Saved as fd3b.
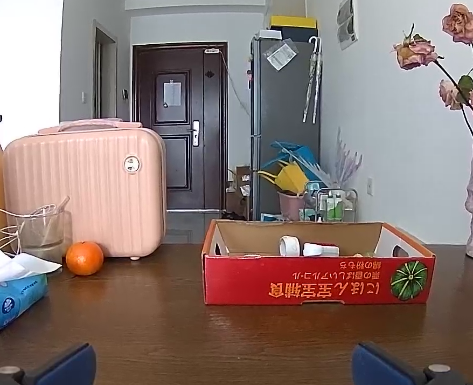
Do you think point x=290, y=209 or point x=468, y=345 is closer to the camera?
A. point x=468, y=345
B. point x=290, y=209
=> A
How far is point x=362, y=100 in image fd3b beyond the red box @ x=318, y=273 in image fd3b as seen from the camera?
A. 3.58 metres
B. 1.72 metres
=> B
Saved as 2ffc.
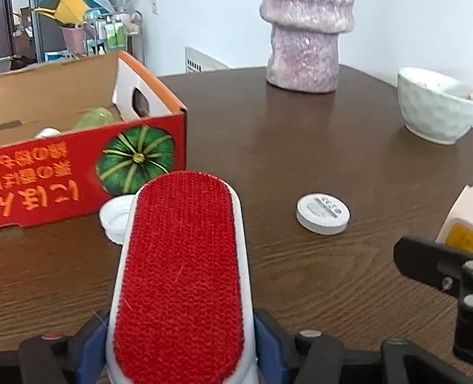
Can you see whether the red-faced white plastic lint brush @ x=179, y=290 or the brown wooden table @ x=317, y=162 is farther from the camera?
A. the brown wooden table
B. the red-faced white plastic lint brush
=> A
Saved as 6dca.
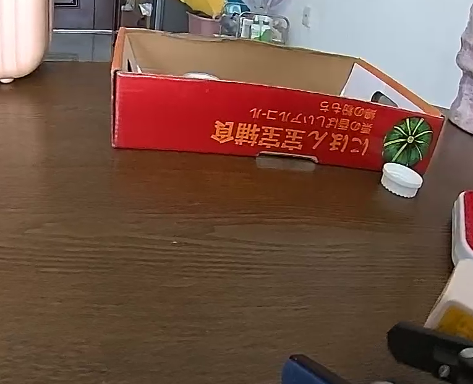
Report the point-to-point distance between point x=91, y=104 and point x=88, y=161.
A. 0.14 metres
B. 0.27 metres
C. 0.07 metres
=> A
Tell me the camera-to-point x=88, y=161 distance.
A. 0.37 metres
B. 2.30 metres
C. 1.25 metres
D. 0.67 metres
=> A
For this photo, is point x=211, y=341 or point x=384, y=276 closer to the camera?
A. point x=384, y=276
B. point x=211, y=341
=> B
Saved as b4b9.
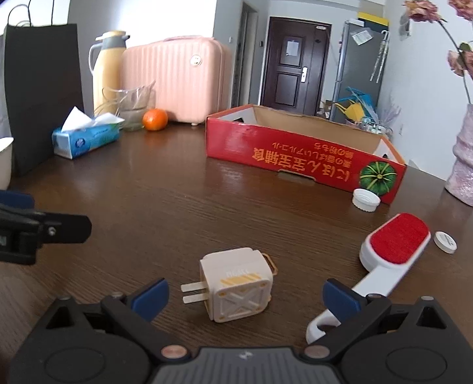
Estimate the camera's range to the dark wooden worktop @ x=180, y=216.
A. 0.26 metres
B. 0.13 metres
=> A
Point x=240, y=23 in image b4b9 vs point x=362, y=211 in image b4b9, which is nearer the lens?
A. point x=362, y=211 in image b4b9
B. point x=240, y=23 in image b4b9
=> A
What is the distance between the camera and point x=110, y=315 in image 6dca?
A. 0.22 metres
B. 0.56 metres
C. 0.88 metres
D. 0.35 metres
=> A
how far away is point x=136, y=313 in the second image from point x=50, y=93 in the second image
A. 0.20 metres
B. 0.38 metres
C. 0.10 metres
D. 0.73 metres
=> B
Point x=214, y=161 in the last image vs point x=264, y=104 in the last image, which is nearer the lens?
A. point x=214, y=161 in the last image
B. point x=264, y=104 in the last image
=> A
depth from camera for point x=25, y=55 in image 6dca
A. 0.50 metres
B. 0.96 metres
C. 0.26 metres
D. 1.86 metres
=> A
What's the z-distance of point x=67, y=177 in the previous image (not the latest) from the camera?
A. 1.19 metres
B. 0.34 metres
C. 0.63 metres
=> B
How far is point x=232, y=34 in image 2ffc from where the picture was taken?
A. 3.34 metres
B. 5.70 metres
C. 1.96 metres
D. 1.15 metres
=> D
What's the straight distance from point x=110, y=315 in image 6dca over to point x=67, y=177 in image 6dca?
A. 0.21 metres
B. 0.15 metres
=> B
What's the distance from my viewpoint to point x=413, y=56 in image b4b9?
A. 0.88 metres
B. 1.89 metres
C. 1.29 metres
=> C
